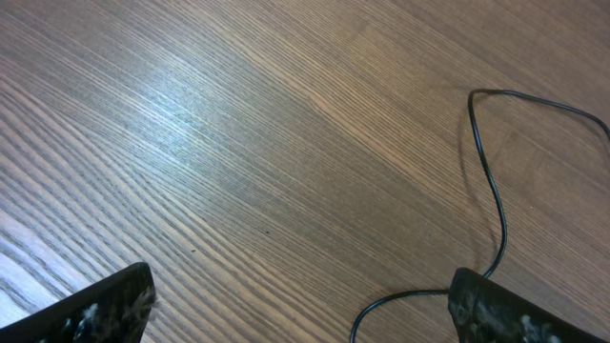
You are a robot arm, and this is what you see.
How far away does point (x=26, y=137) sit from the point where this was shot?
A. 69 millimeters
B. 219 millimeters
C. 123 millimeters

B

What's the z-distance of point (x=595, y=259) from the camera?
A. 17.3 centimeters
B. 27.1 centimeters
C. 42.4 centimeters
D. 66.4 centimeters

B

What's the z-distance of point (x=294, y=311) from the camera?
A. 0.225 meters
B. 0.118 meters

A

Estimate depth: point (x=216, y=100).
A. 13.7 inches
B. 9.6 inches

B

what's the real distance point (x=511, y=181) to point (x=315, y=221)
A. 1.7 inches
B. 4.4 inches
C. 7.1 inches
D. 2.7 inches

C

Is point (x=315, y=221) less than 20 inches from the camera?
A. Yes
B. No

A

